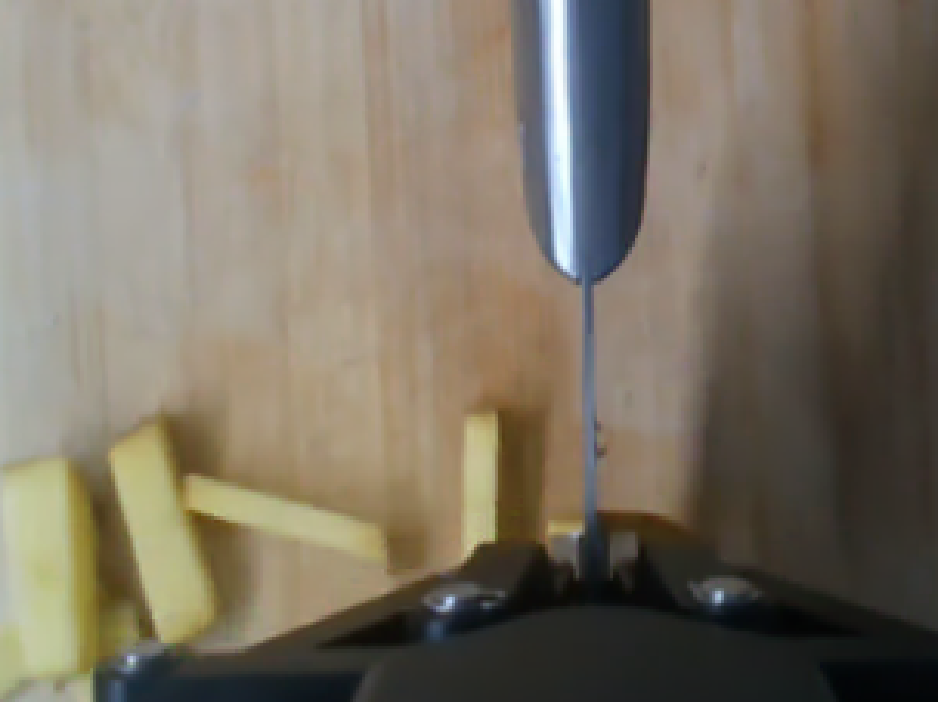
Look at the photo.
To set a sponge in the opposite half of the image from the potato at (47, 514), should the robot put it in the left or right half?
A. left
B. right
B.
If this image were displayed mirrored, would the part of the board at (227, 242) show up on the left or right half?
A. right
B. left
A.
